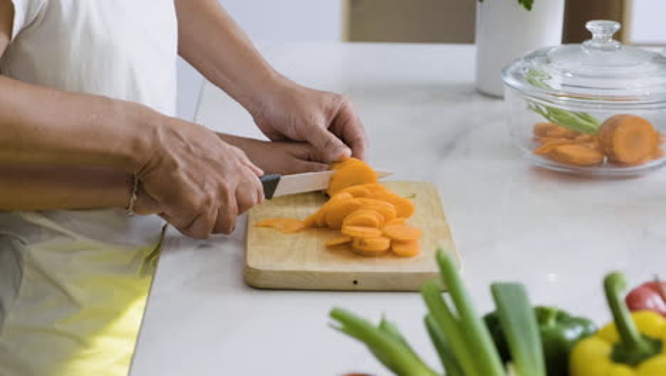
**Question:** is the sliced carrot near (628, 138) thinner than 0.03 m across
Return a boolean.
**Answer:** False

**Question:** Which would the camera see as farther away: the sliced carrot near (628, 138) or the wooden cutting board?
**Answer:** The sliced carrot.

